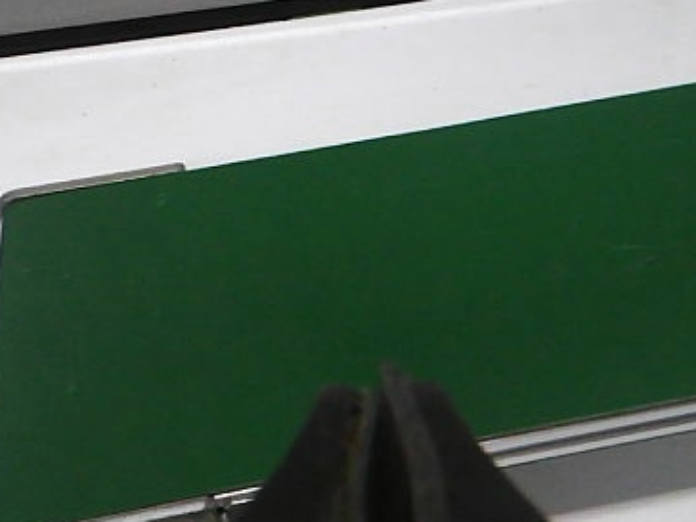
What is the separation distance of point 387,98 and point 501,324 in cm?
21.5

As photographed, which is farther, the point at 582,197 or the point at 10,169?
the point at 10,169

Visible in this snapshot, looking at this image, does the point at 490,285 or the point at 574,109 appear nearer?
the point at 490,285

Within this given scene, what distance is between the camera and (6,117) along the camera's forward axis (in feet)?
1.740

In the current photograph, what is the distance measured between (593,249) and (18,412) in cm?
21.9

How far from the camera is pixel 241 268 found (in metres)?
0.366

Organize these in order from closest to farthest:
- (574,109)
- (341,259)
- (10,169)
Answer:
(341,259), (574,109), (10,169)

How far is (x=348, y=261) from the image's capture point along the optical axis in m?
0.365

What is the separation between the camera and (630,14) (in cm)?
55.2

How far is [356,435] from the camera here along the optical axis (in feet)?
0.331

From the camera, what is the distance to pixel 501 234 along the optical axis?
0.368 meters

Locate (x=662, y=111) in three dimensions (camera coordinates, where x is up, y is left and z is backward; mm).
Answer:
(65, -136, -402)

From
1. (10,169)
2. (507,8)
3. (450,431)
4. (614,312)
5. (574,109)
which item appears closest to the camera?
(450,431)

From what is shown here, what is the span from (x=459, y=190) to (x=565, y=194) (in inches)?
1.67

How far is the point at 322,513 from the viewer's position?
84mm

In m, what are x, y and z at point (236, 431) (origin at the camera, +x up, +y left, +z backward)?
(-0.058, 0.038, -0.322)

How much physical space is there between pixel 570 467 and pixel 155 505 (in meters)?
0.142

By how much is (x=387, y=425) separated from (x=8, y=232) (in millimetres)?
312

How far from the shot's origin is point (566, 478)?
0.376 meters

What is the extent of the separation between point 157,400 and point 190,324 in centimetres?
3.3

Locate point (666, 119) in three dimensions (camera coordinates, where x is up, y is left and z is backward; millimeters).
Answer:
(61, -137, -400)

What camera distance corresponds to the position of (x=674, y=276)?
349mm

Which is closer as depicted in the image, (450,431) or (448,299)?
(450,431)
